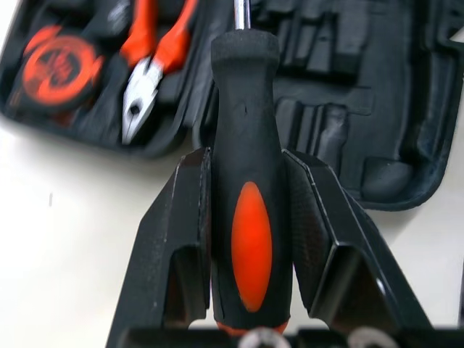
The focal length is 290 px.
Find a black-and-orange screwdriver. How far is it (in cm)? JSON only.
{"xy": [251, 238], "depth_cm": 7.3}
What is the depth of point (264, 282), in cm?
7.3
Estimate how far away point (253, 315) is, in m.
0.075
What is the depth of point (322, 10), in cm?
18.3
